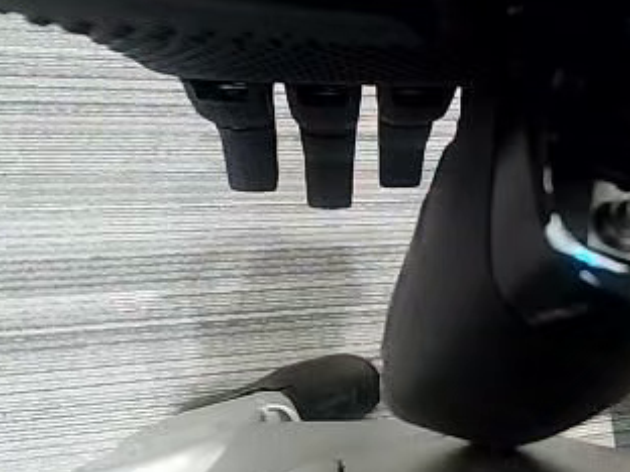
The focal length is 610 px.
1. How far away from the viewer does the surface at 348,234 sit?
23.2 inches
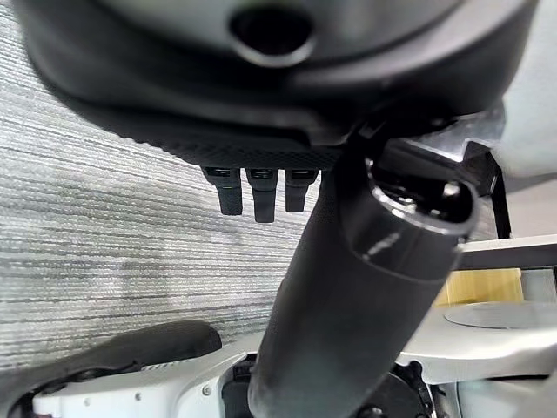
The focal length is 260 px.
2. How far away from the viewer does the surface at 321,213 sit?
2.4 inches
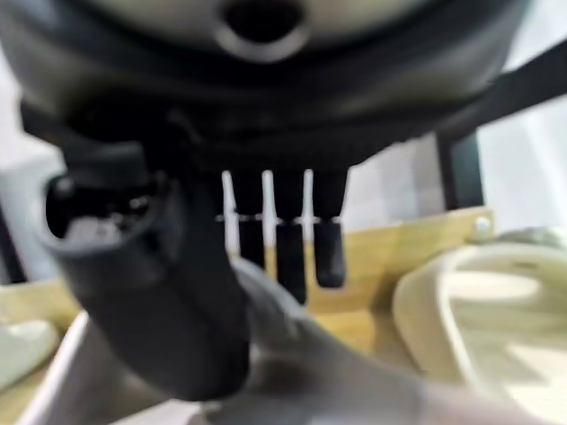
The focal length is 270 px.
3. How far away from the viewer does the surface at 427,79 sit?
1.9 inches
